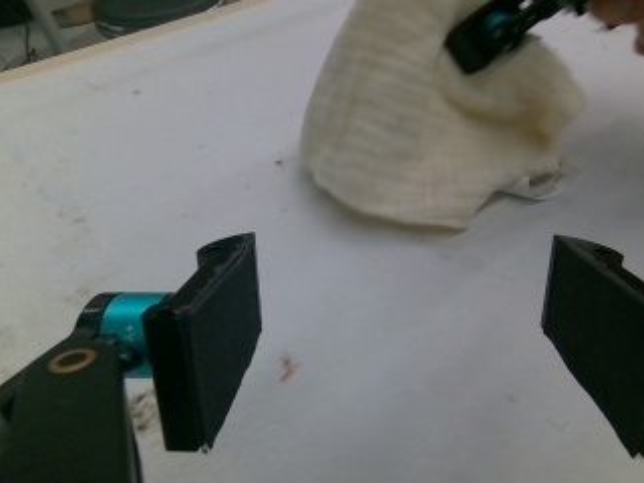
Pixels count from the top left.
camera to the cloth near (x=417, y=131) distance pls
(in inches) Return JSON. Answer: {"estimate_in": 8.8}
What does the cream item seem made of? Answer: Woven fabric
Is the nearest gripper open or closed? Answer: The nearest gripper is open, with its two black jaws wide apart.
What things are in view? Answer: Cream cloth, white tabletop, black gripper jaws, another gripper
